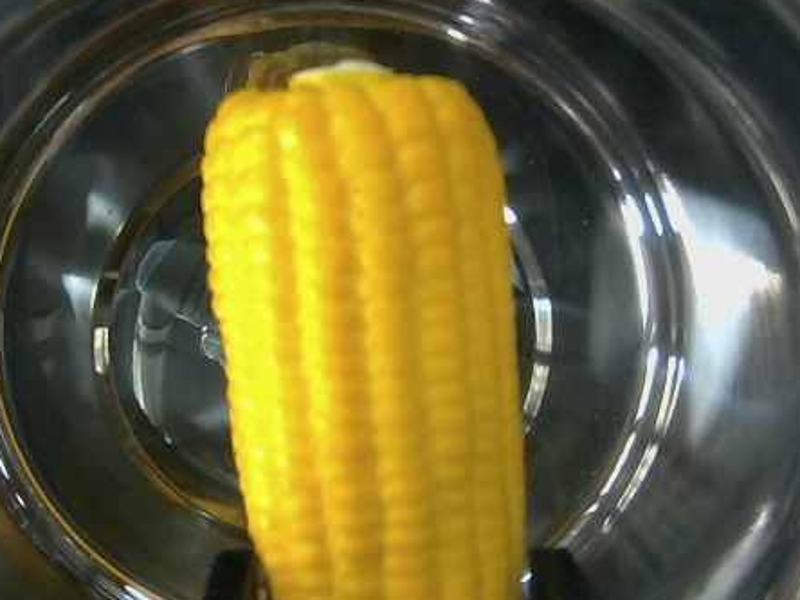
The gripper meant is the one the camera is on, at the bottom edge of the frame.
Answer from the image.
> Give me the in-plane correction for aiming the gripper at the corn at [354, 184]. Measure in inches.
left: 0.3 inches / up: 3.1 inches
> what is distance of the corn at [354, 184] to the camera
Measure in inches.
5.3 inches
